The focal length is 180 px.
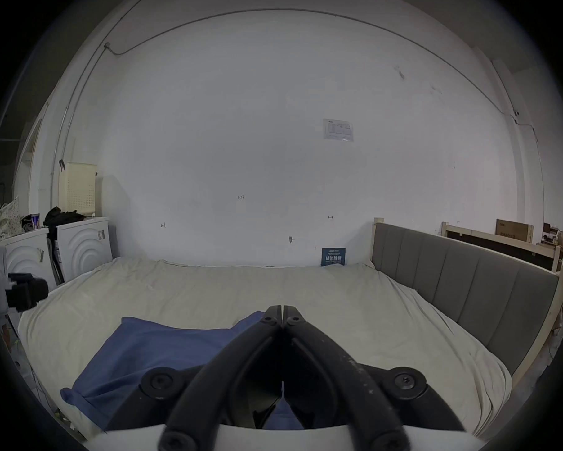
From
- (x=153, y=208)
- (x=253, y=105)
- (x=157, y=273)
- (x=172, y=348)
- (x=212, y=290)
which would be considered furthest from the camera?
(x=153, y=208)

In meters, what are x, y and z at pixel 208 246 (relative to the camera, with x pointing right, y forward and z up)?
(-0.522, 1.189, -0.149)

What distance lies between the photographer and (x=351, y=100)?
1073mm

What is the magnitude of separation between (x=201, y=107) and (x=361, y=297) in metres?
1.60

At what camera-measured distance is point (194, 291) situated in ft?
2.39

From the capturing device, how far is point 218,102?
106.6 cm

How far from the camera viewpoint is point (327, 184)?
1154mm

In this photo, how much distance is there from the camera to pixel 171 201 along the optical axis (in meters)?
1.15

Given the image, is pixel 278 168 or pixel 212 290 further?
pixel 278 168

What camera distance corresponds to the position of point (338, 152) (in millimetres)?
1128

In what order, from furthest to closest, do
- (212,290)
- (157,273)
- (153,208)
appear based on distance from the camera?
(153,208), (157,273), (212,290)

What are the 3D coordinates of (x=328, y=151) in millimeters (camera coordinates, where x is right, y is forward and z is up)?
(321, 1128, 514)

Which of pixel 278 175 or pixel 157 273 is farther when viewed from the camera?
pixel 278 175

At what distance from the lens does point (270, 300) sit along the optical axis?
0.70 metres

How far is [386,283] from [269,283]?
0.61m

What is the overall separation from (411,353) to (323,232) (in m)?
0.93

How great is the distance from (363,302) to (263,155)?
1.04 meters

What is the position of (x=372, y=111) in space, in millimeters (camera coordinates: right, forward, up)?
(702, 1081, 900)

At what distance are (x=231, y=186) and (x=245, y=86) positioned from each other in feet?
2.62

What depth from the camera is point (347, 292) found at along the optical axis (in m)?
0.74

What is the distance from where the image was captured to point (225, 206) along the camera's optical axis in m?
1.16

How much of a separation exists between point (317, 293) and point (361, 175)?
34.42 inches

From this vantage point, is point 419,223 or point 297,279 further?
point 419,223
